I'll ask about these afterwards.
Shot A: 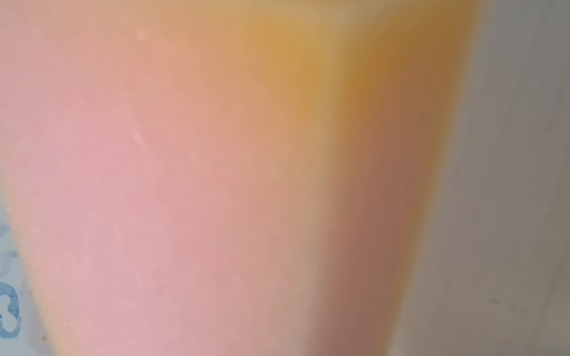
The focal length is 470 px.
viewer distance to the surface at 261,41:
5 cm
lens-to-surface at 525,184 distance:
10 cm
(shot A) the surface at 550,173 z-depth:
9 cm
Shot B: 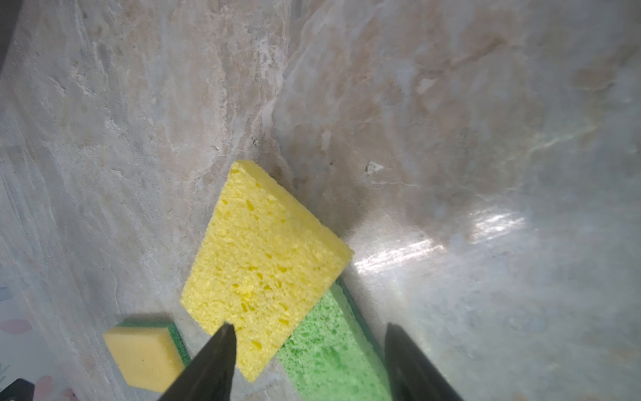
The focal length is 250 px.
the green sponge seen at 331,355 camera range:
16 cm
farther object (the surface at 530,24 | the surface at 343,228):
The surface at 343,228
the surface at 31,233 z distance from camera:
34 cm
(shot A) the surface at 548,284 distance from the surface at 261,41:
7 cm
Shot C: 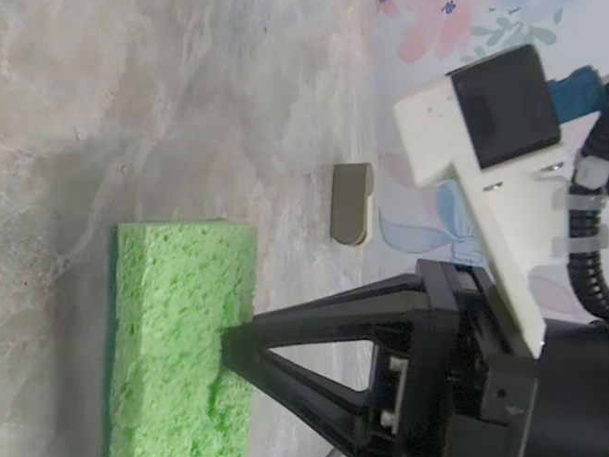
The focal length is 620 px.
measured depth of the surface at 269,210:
43 cm
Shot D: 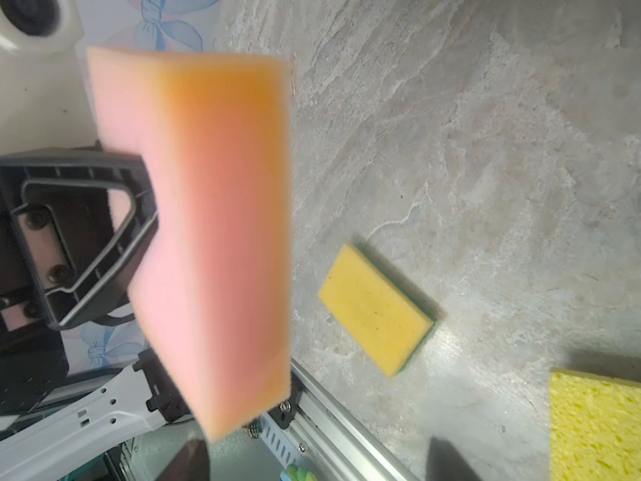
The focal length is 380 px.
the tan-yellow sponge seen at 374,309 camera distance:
37 cm
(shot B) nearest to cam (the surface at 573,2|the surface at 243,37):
The surface at 573,2
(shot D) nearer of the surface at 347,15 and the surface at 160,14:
The surface at 347,15
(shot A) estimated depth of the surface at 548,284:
9 cm
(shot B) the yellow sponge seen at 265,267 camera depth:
14 cm
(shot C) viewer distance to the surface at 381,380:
24 cm
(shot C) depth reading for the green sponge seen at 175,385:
23 cm
